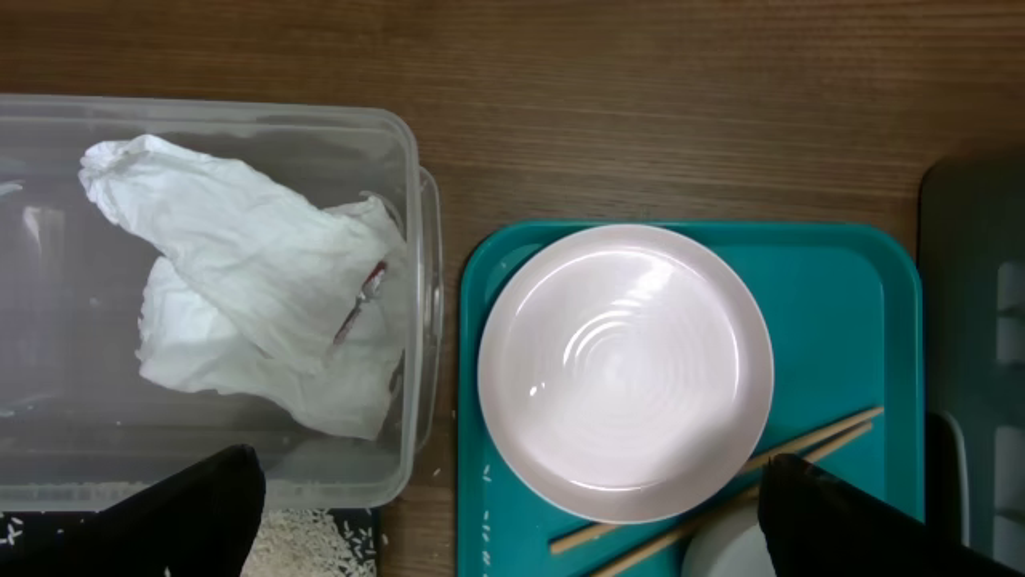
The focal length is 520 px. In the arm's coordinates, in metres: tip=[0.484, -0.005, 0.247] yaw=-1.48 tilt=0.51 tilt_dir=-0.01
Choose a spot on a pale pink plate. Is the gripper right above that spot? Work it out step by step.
Pale pink plate: pixel (625, 363)
Spot straight below the gripper: (492, 361)
Offset right in the image ≈ 0.088 m
Offset up in the image ≈ -0.002 m
Image right, in the arm's axes = (cos(yaw), sin(yaw)) = (cos(-1.48), sin(-1.48)) = (0.091, -0.996)
Image up, in the arm's axes = (-sin(yaw), cos(yaw)) = (0.996, 0.091)
Move = offset right × image right + offset up × image up = 0.088 × (0.091, -0.996) + (-0.002) × (0.996, 0.091) = (0.006, -0.088) m
Target = tip + move = (0.484, -0.005) + (0.006, -0.088) = (0.490, -0.093) m
Distance to move = √(0.006² + (-0.088)²) = 0.088 m
Lined up (within 0.02 m)? 0.088 ≥ 0.02, so no
